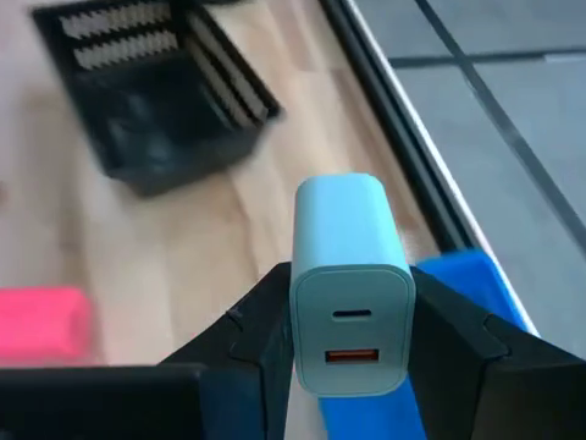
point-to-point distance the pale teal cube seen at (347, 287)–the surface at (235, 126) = 245 mm
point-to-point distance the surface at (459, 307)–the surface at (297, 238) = 37 mm
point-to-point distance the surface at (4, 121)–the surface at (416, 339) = 321 mm
